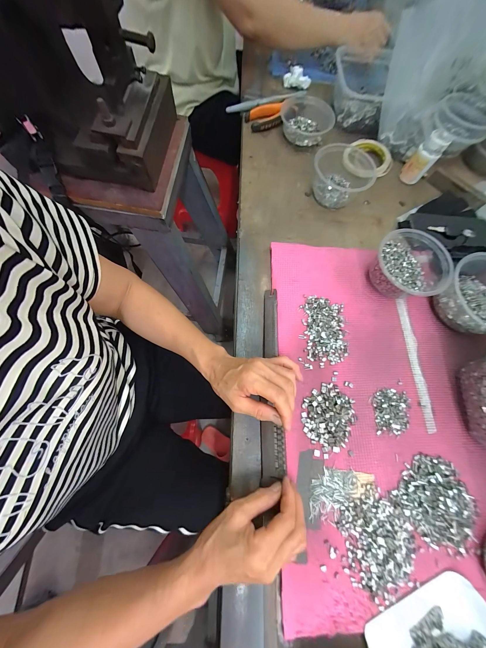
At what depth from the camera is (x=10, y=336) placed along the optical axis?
173 millimetres

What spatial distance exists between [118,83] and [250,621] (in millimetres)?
792

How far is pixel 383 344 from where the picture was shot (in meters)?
0.36

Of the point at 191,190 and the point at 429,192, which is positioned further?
the point at 191,190

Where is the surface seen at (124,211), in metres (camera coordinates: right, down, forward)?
(-0.254, -0.240, 0.472)

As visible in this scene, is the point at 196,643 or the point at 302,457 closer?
the point at 302,457

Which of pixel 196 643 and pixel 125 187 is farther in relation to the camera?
pixel 196 643

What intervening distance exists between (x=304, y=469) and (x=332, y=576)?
0.12 meters

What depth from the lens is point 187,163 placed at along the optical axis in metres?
0.61

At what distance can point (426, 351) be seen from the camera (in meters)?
0.37

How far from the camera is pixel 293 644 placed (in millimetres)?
254

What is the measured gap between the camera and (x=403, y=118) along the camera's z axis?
461 mm

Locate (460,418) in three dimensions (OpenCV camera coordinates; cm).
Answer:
(33.0, 14.3, 33.5)

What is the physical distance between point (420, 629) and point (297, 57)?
3.420ft

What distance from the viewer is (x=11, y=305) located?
17.9 centimetres

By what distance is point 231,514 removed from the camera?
242 millimetres

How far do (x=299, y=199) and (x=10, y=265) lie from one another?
45.9 cm

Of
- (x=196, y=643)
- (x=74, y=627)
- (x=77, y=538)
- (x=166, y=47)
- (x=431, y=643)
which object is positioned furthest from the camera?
(x=77, y=538)

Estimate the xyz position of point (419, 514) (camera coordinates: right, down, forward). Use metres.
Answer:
(0.230, 0.249, 0.287)

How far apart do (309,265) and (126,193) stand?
0.41 meters

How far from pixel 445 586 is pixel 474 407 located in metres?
0.22

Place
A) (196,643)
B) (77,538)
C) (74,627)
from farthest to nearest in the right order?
(77,538)
(196,643)
(74,627)

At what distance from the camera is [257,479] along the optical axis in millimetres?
303
